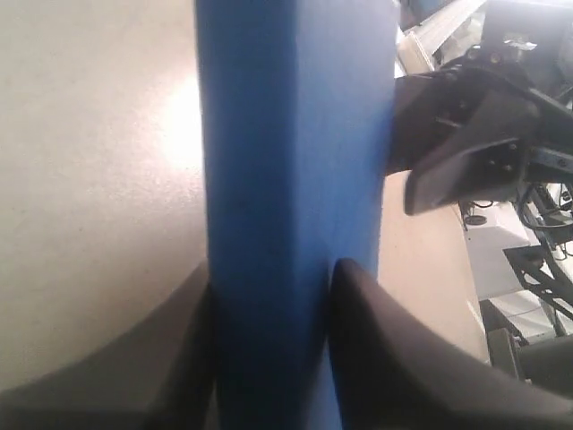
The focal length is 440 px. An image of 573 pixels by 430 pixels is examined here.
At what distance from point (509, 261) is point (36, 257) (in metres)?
1.457

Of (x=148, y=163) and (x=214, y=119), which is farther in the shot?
(x=148, y=163)

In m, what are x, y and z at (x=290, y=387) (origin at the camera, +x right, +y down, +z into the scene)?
(0.001, 0.040, 0.093)

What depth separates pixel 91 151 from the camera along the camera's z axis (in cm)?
15.7

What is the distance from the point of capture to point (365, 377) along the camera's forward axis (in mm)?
78

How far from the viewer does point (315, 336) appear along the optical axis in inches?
3.97

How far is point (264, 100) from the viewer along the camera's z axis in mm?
76

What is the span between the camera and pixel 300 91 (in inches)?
3.06

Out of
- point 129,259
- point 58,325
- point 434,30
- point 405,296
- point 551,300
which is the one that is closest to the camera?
point 58,325

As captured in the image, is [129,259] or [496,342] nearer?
[129,259]

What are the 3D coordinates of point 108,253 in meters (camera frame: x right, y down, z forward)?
(-0.057, 0.019, 0.144)

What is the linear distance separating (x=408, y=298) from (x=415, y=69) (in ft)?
3.576

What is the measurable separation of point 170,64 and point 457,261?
54.7 cm

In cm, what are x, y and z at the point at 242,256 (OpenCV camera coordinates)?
(-0.8, 1.2, 8.6)

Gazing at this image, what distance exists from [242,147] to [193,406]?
0.152 ft

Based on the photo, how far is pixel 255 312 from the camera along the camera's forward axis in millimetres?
89

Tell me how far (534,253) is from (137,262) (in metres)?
1.422

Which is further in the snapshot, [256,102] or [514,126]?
[514,126]

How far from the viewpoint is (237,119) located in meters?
0.078

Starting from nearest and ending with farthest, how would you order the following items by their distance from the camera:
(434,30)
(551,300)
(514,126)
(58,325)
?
(58,325) → (514,126) → (551,300) → (434,30)

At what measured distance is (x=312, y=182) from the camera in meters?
0.091

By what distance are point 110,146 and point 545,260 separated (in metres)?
1.432

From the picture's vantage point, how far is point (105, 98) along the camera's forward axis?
174 mm
